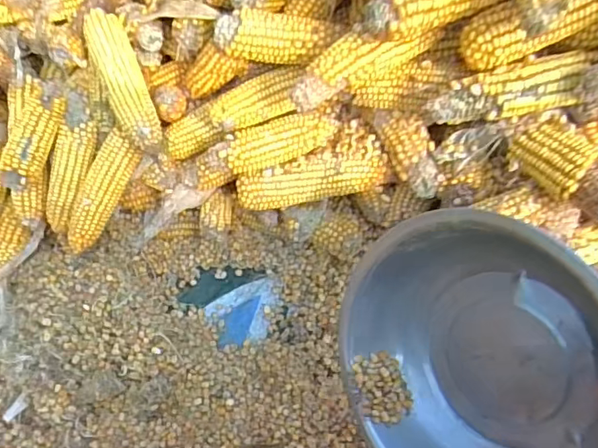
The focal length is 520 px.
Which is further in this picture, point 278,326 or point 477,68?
point 278,326

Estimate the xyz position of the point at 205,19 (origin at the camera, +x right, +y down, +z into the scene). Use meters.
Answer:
(-0.110, -0.230, 0.614)

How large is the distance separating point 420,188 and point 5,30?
0.576 meters

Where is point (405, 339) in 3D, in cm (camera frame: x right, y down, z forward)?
(11.1, 12.5, 55.4)

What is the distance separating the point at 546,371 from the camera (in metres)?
0.469

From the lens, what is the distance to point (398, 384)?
1.825 feet

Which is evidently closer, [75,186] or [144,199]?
[75,186]

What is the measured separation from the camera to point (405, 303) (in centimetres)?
54.6

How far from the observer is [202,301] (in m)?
0.739

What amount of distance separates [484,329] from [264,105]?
333mm

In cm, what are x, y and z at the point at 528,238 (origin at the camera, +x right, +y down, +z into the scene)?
(16.5, 1.3, 40.2)

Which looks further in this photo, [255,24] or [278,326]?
[278,326]

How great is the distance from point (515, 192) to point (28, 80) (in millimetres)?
604

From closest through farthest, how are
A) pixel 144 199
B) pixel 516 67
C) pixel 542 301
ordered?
pixel 542 301 < pixel 516 67 < pixel 144 199

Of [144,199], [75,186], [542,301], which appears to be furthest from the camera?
[144,199]

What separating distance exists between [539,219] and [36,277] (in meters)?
0.622

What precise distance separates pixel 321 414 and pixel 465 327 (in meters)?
0.220

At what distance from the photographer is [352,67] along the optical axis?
20.96 inches

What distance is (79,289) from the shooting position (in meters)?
0.657

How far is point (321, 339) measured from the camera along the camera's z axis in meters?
0.696

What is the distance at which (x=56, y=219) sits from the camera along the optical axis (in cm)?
64.6

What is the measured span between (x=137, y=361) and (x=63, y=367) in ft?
0.294

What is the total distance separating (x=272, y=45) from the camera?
57.3 centimetres
